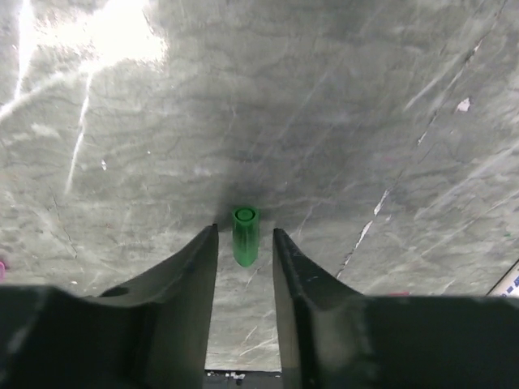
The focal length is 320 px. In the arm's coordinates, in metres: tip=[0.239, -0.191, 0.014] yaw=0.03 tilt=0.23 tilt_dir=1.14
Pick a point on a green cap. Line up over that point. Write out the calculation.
Green cap: pixel (246, 216)
Going straight down, the gripper lands at: (245, 234)
Gap right in the picture ≈ 0.000 m
Gap up in the picture ≈ 0.011 m
Picture right, in the arm's axes = (cos(yaw), sin(yaw)) = (cos(0.03), sin(0.03)) = (1.000, 0.030)
Picture up, in the arm's axes = (-sin(yaw), cos(yaw)) = (-0.030, 1.000)
Move = gap right × picture right + gap up × picture up = 0.000 × (1.000, 0.030) + 0.011 × (-0.030, 1.000) = (0.000, 0.011) m
New position = tip + move = (0.239, -0.191) + (0.000, 0.011) = (0.239, -0.180) m
Length of the move = √(0.000² + 0.011²) = 0.011 m
Lined up before moving (within 0.02 m)? 0.011 < 0.02, so yes
